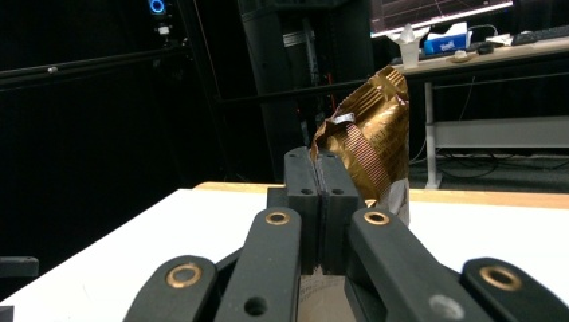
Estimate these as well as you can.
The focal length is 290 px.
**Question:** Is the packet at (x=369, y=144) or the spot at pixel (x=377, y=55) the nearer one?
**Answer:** That's the packet at (x=369, y=144).

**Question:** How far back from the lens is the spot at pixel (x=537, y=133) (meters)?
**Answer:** Somewhere near 1.385 meters.

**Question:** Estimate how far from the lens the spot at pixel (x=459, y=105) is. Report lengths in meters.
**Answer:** Approximately 1.622 meters.

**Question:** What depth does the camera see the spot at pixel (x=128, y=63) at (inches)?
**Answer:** The depth is 49.1 inches.

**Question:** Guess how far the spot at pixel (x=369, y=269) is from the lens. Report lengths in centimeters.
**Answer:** Maybe 6.2 centimeters.

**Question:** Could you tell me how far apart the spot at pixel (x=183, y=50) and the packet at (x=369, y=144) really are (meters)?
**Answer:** About 1.579 meters, straight-line.

